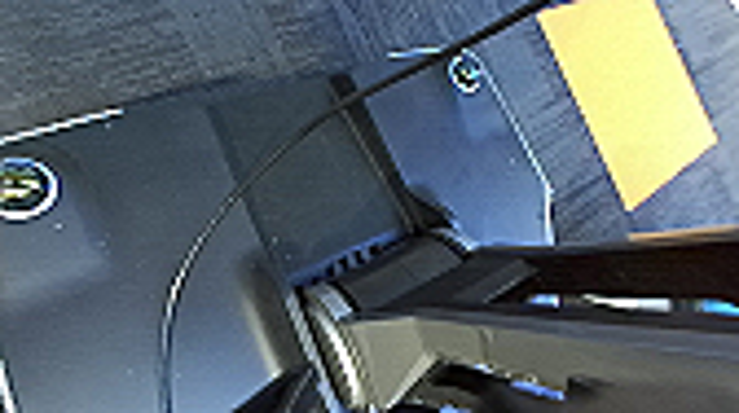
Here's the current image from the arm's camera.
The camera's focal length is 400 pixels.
the surface at (684, 120) distance from lens = 137 centimeters.
viewer distance to the surface at (626, 37) = 133 centimeters.
camera range to the surface at (398, 366) = 28 centimeters.
lens-to-surface at (596, 54) distance = 123 centimeters.
